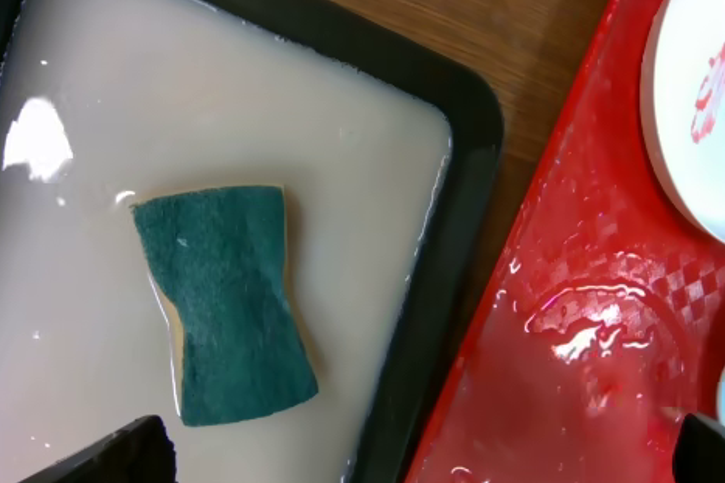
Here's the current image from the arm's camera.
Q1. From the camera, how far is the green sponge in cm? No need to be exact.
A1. About 19 cm

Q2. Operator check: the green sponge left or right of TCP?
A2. Left

